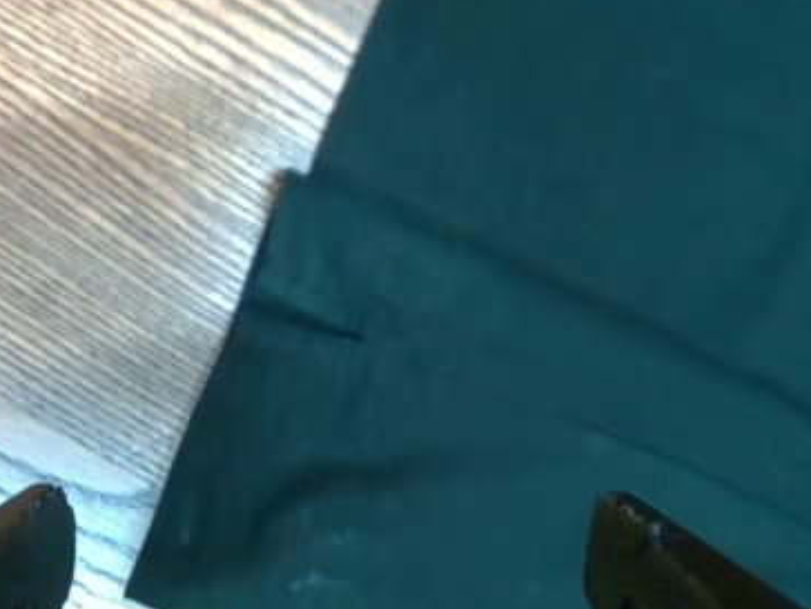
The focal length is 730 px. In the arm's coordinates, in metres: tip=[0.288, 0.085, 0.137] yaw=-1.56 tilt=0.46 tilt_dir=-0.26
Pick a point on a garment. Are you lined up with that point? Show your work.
Garment: pixel (651, 264)
Spot straight below the gripper: (270, 365)
Offset right in the picture ≈ 0.134 m
Offset up in the picture ≈ 0.036 m
Picture right, in the arm's axes = (cos(yaw), sin(yaw)) = (cos(-1.56), sin(-1.56)) = (0.011, -1.000)
Picture up, in the arm's axes = (-sin(yaw), cos(yaw)) = (1.000, 0.011)
Move = offset right · picture right + offset up · picture up = 0.134 · (0.011, -1.000) + 0.036 · (1.000, 0.011) = (0.037, -0.134) m
New position = tip + move = (0.288, 0.085) + (0.037, -0.134) = (0.325, -0.049) m
Distance to move = √(0.037² + (-0.134)²) = 0.139 m
Lined up (within 0.02 m)? 0.139 ≥ 0.02, so no
